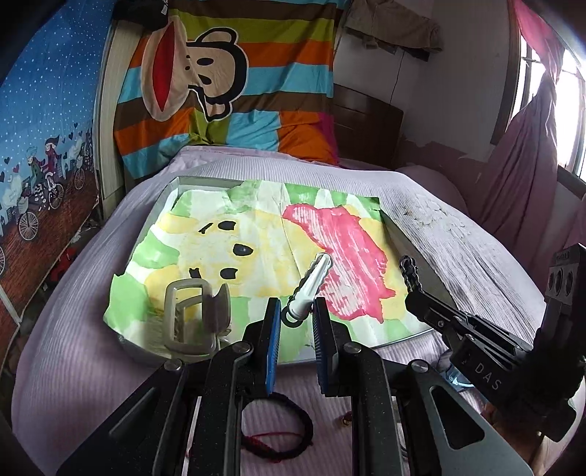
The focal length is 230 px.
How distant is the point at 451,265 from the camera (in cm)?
32.5

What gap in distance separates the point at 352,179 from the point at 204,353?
44.2cm

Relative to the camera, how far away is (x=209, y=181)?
0.294m

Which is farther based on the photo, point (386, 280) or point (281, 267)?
point (386, 280)

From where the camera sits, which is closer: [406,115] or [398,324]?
[398,324]

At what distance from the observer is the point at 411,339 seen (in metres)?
0.210

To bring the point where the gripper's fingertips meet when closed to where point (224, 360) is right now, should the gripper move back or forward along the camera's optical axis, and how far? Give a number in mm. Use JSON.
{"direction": "back", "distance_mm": 66}

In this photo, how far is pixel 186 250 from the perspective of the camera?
22.1 centimetres

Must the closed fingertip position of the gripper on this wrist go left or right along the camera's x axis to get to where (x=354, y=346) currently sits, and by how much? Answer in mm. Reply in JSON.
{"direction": "right", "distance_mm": 22}

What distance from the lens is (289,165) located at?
46.1cm

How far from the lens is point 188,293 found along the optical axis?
0.594ft

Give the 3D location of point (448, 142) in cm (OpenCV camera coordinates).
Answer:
(99.9, -67.6, 109.6)

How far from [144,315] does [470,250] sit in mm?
529

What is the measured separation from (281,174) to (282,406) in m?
0.372

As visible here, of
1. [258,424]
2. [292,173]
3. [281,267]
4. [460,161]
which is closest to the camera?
[258,424]

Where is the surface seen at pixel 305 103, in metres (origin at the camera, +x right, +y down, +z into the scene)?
(0.066, -0.875, 1.169)

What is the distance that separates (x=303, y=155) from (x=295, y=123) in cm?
23.5

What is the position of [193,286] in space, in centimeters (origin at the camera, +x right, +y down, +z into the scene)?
(-7.7, 3.0, 15.8)

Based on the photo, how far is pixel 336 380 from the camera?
0.067 metres

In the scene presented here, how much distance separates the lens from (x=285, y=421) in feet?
0.408

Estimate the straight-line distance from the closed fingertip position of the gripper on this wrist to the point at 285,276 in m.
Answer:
0.107

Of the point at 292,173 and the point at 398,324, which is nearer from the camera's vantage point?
the point at 398,324

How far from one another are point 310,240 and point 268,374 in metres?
0.244

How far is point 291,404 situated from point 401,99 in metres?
1.974

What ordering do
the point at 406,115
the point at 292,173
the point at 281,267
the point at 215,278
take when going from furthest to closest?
the point at 406,115, the point at 292,173, the point at 281,267, the point at 215,278

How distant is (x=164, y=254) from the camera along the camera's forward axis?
0.201 meters

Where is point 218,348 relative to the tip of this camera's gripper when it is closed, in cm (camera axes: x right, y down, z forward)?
(-5.0, 3.1, 0.0)
